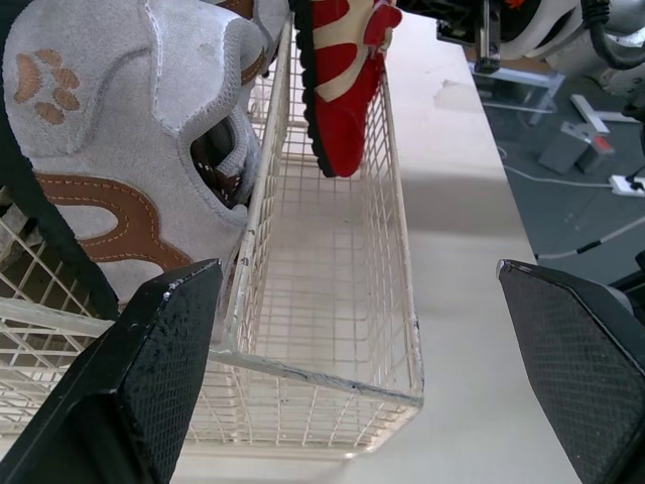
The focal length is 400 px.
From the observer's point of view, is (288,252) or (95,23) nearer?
(95,23)

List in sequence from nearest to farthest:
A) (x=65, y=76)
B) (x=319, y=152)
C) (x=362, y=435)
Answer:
1. (x=65, y=76)
2. (x=362, y=435)
3. (x=319, y=152)

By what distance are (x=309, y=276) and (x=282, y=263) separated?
0.02 meters

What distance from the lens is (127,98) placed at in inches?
3.85

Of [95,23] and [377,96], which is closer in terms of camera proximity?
[95,23]

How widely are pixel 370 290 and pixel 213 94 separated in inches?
8.00

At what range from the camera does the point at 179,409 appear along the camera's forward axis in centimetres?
7.3

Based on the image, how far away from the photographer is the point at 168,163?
0.10m

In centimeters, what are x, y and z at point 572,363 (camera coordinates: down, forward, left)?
(2.2, 7.1, -4.5)

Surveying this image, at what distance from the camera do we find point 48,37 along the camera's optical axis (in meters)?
0.10

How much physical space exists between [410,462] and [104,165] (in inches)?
8.14

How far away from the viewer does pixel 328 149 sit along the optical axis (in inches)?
9.97

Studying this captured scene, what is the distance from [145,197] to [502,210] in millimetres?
313

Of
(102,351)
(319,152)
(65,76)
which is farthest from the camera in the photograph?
(319,152)

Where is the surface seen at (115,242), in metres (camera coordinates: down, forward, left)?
(0.001, 0.118, 0.063)

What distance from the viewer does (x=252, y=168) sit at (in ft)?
0.46

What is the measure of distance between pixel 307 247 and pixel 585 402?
0.24 meters

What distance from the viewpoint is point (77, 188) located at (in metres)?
0.11

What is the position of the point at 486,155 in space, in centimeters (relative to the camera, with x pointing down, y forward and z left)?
(-8.3, 39.1, -15.9)

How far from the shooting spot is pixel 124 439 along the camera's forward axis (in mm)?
58

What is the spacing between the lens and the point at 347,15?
197 millimetres

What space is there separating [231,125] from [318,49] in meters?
0.11

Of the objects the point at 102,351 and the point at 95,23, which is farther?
the point at 95,23
